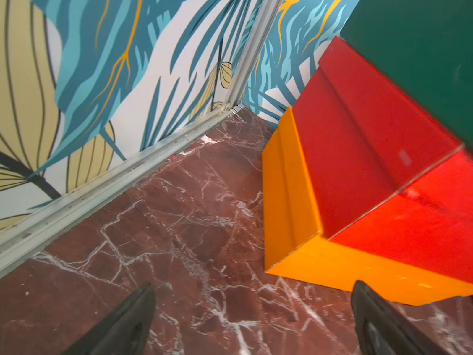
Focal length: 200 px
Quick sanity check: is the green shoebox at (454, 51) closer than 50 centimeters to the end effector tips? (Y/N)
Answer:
Y
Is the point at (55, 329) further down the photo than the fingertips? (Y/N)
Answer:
Y
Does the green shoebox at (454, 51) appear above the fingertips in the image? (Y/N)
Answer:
Y
